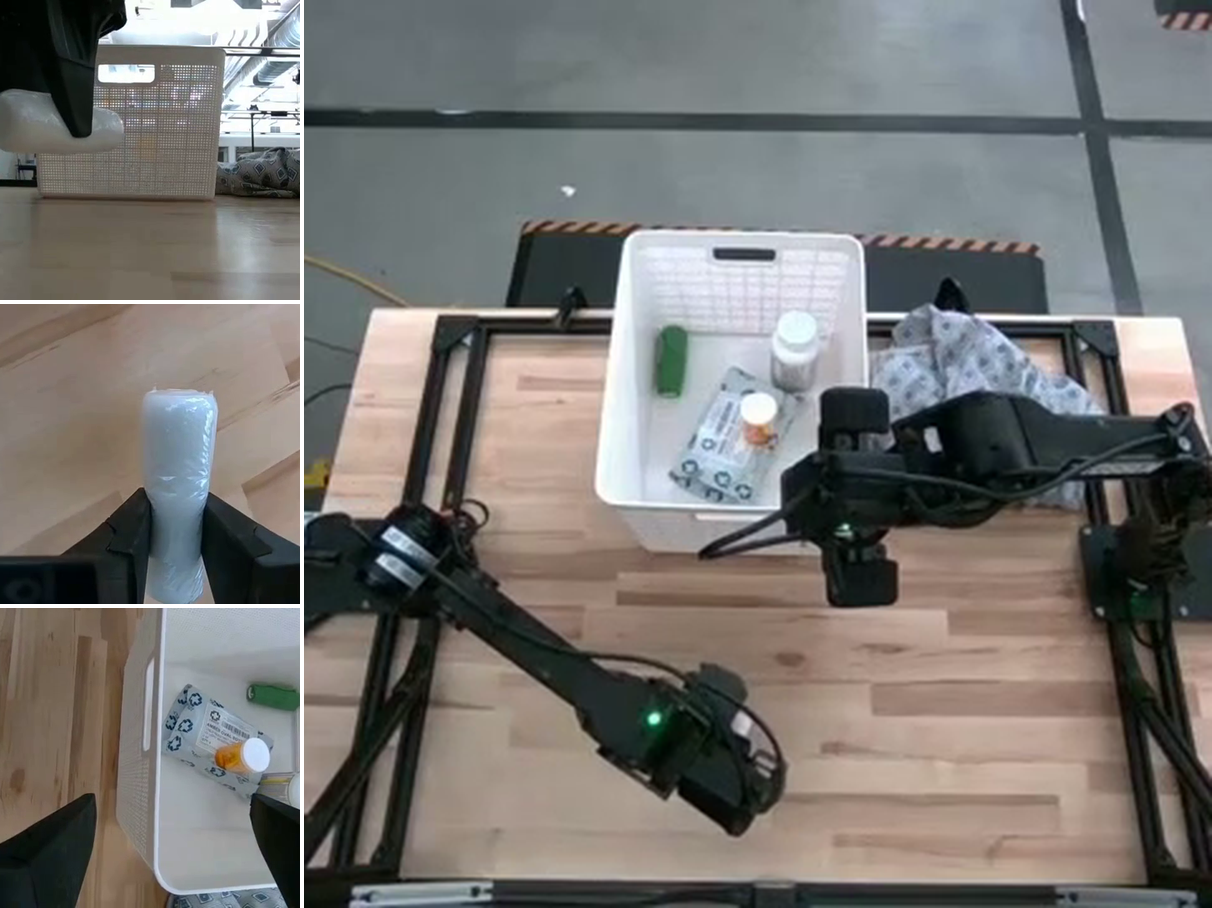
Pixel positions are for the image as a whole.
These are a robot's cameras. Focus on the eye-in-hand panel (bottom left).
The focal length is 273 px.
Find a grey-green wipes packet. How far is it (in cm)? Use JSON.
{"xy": [202, 731], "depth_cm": 40.6}
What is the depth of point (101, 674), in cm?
41.5
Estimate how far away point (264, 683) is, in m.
0.50
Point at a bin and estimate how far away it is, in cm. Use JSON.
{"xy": [139, 774], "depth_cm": 25.2}
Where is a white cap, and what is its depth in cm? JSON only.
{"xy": [257, 755], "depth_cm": 35.2}
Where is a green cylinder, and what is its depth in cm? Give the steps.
Position in the image: (274, 695)
Endpoints: (272, 707), (275, 685)
Apparent size = √((275 − 272)² + (707 − 685)²) = 22 px
Physical size ≈ 3.9 cm
Depth = focal length × physical size / apparent size = 273 × 3.9 / 22 = 48.4 cm
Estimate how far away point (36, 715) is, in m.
0.38
